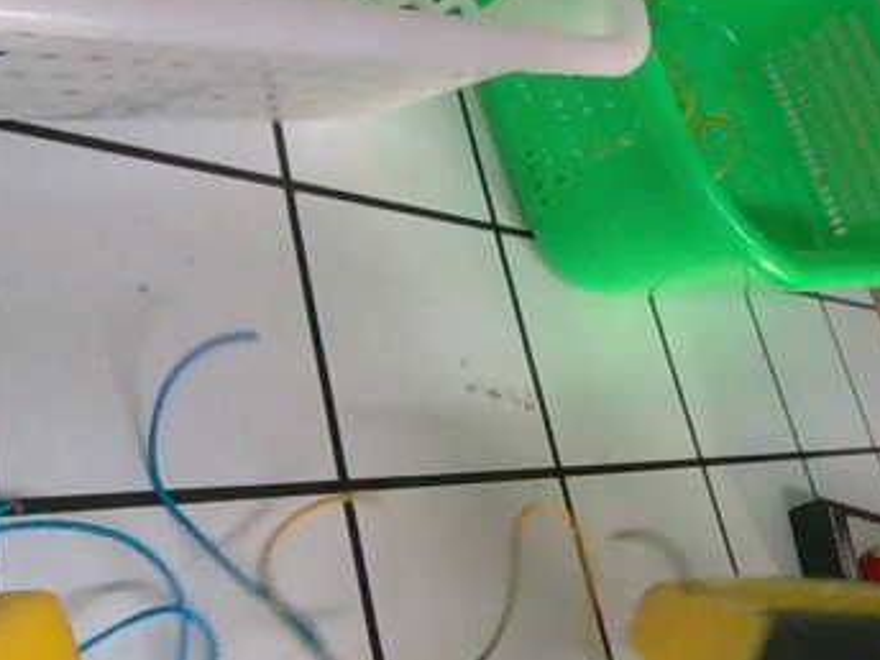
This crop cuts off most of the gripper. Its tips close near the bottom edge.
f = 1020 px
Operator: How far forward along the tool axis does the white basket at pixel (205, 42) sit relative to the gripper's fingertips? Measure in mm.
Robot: Approx. 113 millimeters
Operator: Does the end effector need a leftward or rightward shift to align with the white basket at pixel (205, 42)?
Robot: Left
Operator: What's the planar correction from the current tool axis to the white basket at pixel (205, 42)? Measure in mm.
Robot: 66 millimeters left; 29 millimeters up
